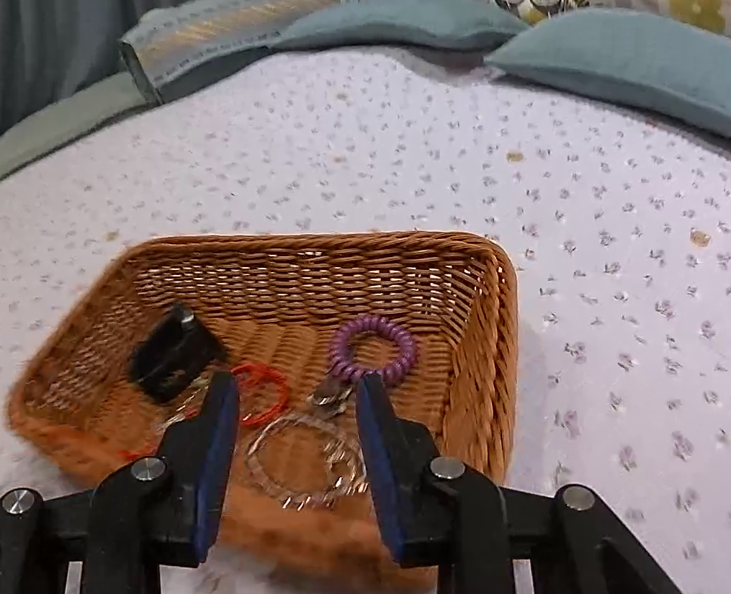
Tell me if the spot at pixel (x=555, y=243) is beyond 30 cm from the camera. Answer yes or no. Yes.
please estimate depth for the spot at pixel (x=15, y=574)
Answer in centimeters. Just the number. 4.3
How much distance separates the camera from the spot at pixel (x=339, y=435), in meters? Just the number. 0.220
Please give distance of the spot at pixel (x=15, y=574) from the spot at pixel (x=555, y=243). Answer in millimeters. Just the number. 391
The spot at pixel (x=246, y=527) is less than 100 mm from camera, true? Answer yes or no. No.
